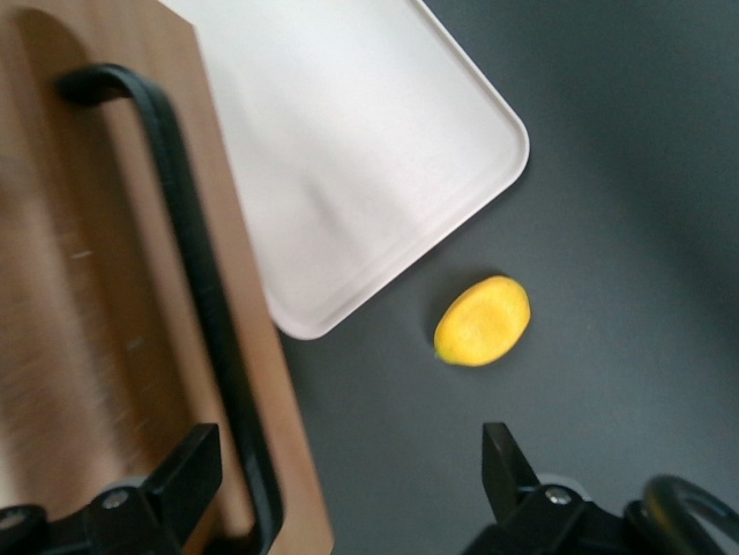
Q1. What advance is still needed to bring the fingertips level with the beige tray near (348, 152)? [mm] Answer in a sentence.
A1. The approach depth from the fingertips to the beige tray near (348, 152) is about 242mm.

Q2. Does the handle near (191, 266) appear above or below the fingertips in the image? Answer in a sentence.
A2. The handle near (191, 266) appears above the fingertips in the image.

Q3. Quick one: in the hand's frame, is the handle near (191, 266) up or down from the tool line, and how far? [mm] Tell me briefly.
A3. Shift 57mm up.

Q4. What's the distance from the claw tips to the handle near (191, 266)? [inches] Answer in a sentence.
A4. Distance from the claw tips to the handle near (191, 266) is estimated at 3.1in.

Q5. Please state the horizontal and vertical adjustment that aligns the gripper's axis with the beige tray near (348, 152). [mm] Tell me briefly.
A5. It's 14mm left and 130mm up in the gripper's frame.

